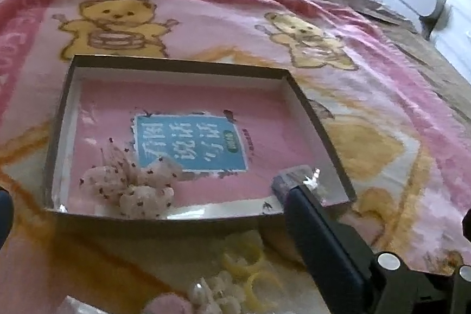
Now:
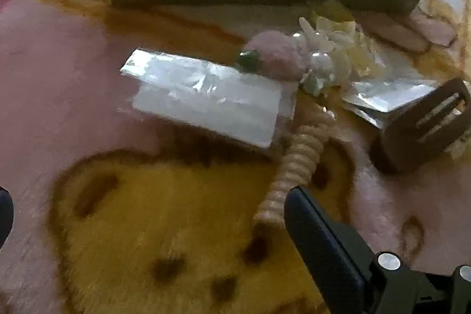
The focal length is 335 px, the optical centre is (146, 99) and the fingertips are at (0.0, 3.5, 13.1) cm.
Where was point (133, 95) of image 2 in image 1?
out of view
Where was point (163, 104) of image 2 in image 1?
out of view
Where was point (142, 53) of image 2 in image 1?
[71, 301]
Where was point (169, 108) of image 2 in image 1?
out of view
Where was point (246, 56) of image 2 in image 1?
out of view
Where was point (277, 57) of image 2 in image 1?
out of view
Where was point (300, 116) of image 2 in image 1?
out of view
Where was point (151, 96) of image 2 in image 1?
out of view
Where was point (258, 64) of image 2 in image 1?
out of view
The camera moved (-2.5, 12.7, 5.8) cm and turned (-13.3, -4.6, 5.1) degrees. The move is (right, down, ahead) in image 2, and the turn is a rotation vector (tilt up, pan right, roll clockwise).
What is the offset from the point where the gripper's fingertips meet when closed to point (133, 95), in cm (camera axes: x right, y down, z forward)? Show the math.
Same point in image 1: out of view, so can't triangulate
Depth by eye ≈ 18.5 cm
Right of the camera = (x − centre x) × depth ÷ focal length = (133 − 146) × 18.5 ÷ 335 = -0.7 cm
Down from the camera = (y − centre y) × depth ÷ focal length = (95 − 99) × 18.5 ÷ 335 = -0.2 cm
Offset = (right, down, depth) − fingertips = (-0.7, -0.2, 18.5) − (0.0, 3.5, 13.1) = (-0.7, -3.7, 5.4) cm
If I closed now, would that point be between the fingertips? no
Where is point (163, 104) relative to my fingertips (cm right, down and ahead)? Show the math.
Same point in image 1: out of view, so can't triangulate
Depth by eye ≈ 16.1 cm
Right of the camera = (x − centre x) × depth ÷ focal length = (163 − 146) × 16.1 ÷ 335 = 0.8 cm
Down from the camera = (y − centre y) × depth ÷ focal length = (104 − 99) × 16.1 ÷ 335 = 0.2 cm
Offset = (right, down, depth) − fingertips = (0.8, 0.2, 16.1) − (0.0, 3.5, 13.1) = (0.8, -3.3, 3.0) cm
If I closed now, would that point be between the fingertips? no
